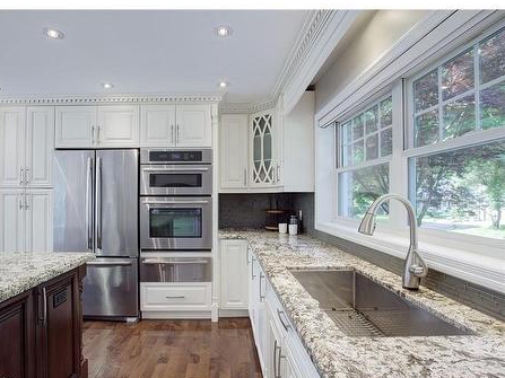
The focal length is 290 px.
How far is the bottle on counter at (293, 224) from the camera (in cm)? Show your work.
Edge pixels: (293, 215), (292, 235)
Physical span ≈ 21.9 cm
Span in pixels = √((293 − 292)² + (235 − 215)²) = 20 px
Depth = focal length × physical span / span in pixels = 290 × 21.9 / 20 = 317.6 cm
